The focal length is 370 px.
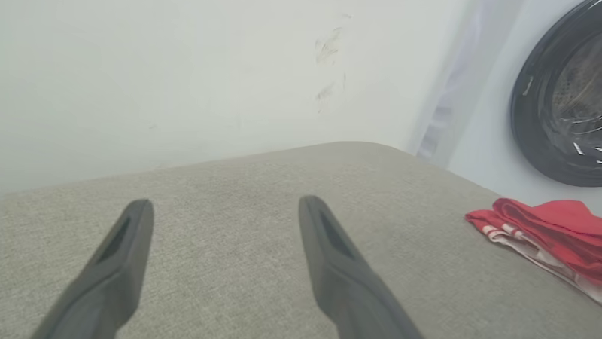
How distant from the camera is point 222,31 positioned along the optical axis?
21.36 inches

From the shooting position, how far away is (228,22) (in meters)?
0.54

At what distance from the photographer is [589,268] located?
325 millimetres

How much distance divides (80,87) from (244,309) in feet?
1.23

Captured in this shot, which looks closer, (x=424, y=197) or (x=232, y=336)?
(x=232, y=336)

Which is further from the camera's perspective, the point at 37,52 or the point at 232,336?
the point at 37,52

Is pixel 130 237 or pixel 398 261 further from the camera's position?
pixel 398 261

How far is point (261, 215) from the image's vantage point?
1.009 ft

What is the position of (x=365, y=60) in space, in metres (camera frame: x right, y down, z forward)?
(0.131, -0.227, 0.804)

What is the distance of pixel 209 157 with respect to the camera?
62.7 centimetres

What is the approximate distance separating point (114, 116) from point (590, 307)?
0.54 meters

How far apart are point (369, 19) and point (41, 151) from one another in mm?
628

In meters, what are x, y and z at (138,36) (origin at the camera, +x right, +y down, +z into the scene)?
(-0.210, -0.174, 0.459)

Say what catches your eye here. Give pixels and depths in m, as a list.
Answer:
- garment [600, 261]: 0.325 m
- white wall [64, 35]: 0.395 m

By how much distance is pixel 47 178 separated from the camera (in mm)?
441

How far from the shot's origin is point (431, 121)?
1140 millimetres

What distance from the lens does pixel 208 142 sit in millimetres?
613

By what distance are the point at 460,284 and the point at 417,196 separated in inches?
5.55
